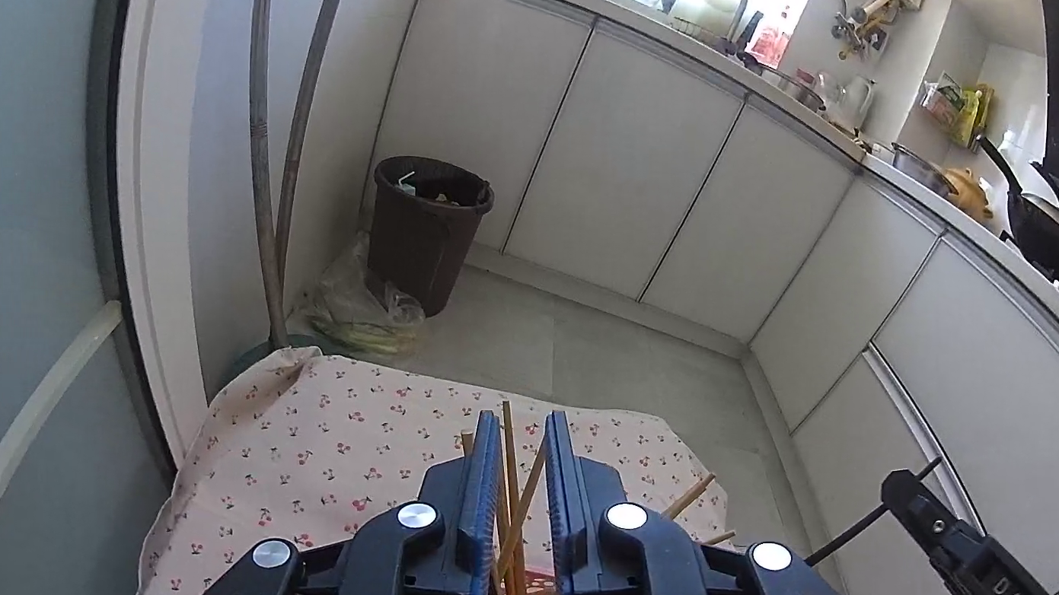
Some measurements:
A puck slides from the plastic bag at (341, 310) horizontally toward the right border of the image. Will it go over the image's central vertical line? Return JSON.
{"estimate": "yes"}

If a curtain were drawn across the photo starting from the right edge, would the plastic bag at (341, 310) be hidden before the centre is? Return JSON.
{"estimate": "no"}

